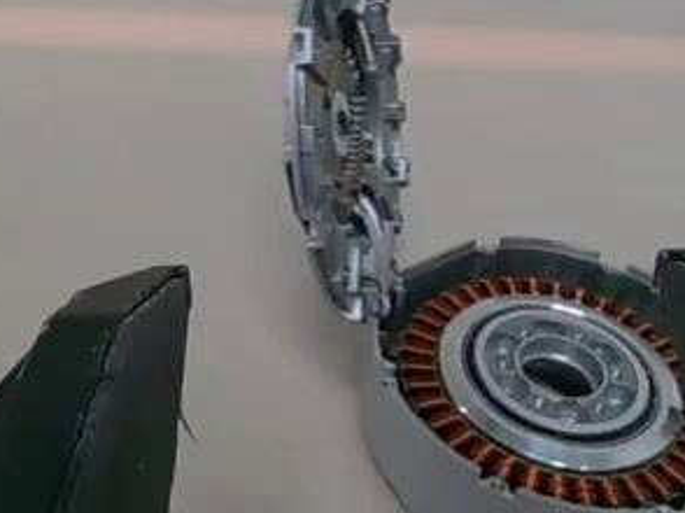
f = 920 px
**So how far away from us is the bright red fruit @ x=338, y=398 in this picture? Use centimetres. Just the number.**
not visible

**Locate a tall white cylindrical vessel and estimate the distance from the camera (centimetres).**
not in this picture

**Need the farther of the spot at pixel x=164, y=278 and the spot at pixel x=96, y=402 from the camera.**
spot at pixel x=164, y=278

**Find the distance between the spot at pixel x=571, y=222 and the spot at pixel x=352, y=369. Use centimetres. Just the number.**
8.7

